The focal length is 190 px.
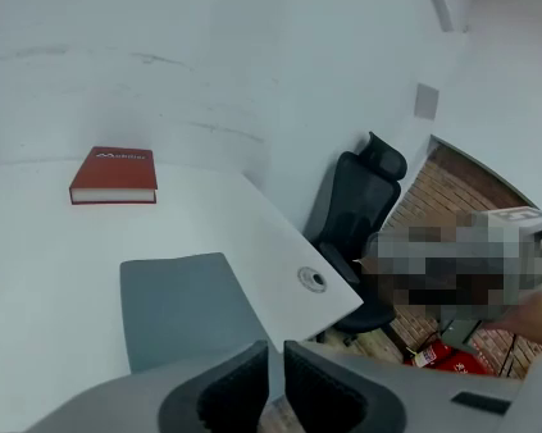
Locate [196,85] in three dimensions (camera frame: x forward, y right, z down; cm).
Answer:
(48.3, -20.3, -37.2)

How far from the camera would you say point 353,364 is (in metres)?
0.063

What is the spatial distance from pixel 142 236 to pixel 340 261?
674mm

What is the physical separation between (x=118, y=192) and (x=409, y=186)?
1.614 meters

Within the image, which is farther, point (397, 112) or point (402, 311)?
point (402, 311)

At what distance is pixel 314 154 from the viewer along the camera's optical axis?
863mm

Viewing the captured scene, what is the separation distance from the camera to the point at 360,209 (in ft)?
3.351

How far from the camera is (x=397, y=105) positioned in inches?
37.14

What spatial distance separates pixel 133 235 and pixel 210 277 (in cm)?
15.0

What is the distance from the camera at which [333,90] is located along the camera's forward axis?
70.8 cm

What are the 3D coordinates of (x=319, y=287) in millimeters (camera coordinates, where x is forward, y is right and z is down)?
(344, 94, 134)

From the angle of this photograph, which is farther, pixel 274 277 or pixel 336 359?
pixel 274 277

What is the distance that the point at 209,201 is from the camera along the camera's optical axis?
0.462m

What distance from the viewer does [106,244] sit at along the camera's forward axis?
23.9 centimetres

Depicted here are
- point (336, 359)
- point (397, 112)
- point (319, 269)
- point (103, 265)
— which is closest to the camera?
point (336, 359)

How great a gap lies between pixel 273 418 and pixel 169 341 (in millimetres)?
874

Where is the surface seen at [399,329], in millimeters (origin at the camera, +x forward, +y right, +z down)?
(1197, 1035, 870)

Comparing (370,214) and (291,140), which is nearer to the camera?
(291,140)

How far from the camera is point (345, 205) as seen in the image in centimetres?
97.1

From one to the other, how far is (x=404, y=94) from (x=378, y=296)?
116.9 centimetres

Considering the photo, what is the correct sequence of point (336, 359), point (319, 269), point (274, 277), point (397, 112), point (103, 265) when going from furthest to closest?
point (397, 112) → point (319, 269) → point (274, 277) → point (103, 265) → point (336, 359)

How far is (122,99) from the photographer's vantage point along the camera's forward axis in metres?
0.399

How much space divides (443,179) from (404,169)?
18.19 inches
